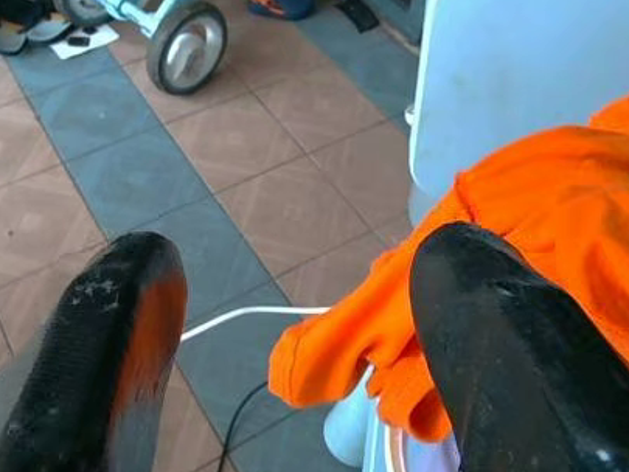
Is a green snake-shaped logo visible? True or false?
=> false
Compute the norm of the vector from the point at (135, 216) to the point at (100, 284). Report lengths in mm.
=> 953 mm
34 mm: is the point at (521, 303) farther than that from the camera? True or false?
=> true
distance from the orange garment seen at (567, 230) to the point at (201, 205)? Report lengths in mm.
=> 842 mm
